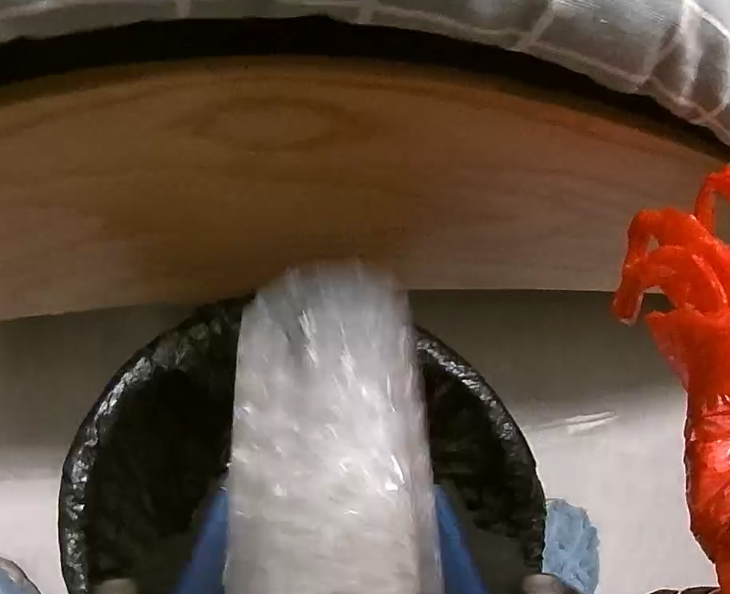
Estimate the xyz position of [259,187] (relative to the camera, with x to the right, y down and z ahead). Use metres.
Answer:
(-0.042, -0.045, 0.194)

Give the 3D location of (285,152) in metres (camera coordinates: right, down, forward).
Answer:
(-0.028, -0.055, 0.177)

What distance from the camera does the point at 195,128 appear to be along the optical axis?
6.14 inches

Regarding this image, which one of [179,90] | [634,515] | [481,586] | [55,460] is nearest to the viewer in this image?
[481,586]

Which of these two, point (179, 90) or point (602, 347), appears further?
point (602, 347)

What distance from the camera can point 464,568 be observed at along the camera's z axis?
0.082 meters

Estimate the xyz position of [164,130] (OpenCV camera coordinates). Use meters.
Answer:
(-0.067, -0.059, 0.153)

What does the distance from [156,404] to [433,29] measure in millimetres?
239

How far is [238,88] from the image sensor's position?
14.4cm

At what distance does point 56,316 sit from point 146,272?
357mm

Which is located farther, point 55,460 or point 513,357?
point 513,357

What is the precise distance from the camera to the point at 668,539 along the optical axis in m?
0.544

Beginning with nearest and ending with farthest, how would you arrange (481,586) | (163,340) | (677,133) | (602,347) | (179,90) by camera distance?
(481,586)
(179,90)
(677,133)
(163,340)
(602,347)

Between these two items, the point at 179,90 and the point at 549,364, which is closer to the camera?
the point at 179,90

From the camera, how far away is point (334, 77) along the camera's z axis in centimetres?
14.7

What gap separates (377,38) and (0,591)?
0.537 m

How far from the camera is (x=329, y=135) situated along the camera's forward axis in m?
0.172

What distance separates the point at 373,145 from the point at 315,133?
0.023m

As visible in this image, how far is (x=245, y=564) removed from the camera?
8.1cm

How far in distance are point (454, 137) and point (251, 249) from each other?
0.111 meters

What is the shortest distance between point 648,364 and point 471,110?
25.43 inches

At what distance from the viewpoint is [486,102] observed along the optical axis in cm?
16.5

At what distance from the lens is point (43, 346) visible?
473 millimetres
